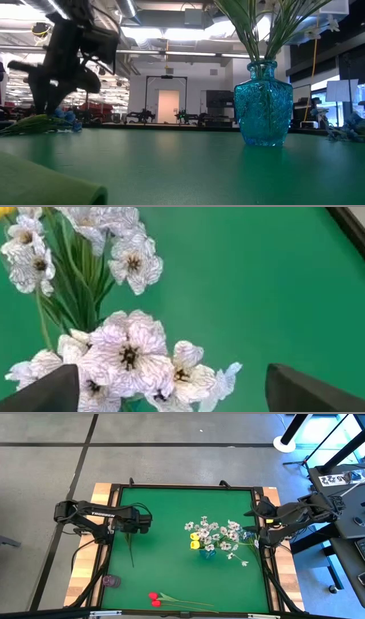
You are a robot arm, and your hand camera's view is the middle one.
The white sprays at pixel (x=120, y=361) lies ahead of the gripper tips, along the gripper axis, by 1.8 inches.
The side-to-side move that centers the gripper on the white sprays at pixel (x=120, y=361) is 0.8 inches to the left.
